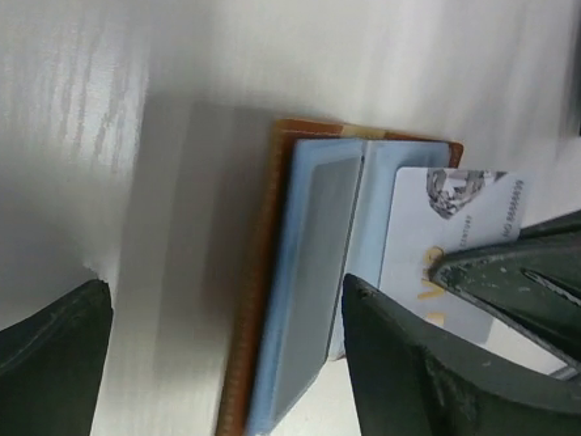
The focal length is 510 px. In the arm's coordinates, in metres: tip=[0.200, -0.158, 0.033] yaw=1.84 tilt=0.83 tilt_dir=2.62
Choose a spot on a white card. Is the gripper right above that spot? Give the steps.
White card: pixel (449, 231)
Going straight down, the gripper lands at: (180, 266)
Offset right in the picture ≈ 0.114 m
Offset up in the picture ≈ -0.005 m (measured in the arm's xy plane; from this camera angle, the point appears above the landing spot)
Picture right, in the arm's axes = (cos(yaw), sin(yaw)) = (cos(1.84), sin(1.84)) = (-0.266, 0.964)
Picture up, in the arm's axes = (-sin(yaw), cos(yaw)) = (-0.964, -0.266)
Move = offset right × picture right + offset up × picture up = 0.114 × (-0.266, 0.964) + (-0.005) × (-0.964, -0.266) = (-0.026, 0.111) m
New position = tip + move = (0.200, -0.158) + (-0.026, 0.111) = (0.174, -0.047) m
Length of the move = √((-0.026)² + 0.111²) = 0.114 m
Lined up (within 0.02 m)? 0.114 ≥ 0.02, so no
